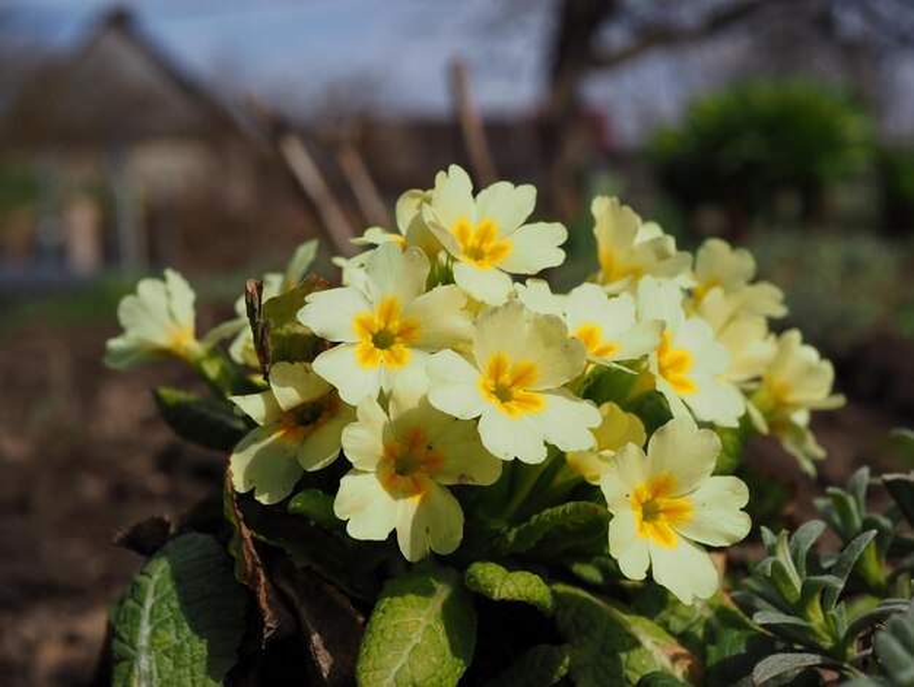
**Quick one: is the yellow primrose flower near (673, 509) under 50mm wide? Write 1 for yes and 0 for no.**
1

**So how long's the primrose flower cluster near (517, 376)?**
142mm

